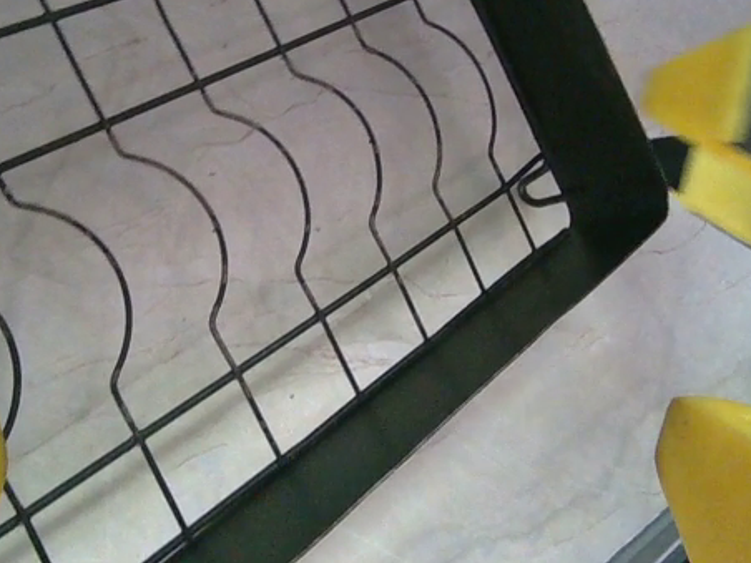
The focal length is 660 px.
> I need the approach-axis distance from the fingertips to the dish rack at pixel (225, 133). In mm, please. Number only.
166
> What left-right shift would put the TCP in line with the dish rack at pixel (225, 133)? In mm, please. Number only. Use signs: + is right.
-38
